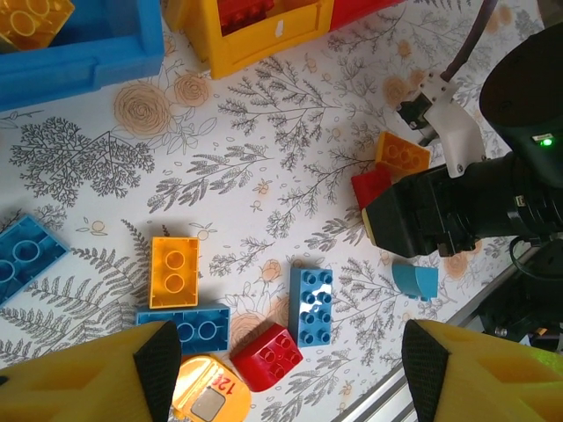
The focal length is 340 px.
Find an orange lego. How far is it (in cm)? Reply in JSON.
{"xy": [174, 254], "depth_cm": 23.8}
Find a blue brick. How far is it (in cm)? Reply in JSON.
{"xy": [311, 285], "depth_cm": 28.2}
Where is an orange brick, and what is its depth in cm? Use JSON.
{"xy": [405, 158], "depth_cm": 34.2}
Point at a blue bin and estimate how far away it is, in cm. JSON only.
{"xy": [110, 43], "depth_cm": 19.5}
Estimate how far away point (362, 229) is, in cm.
33.8
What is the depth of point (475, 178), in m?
0.236
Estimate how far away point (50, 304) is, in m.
0.221
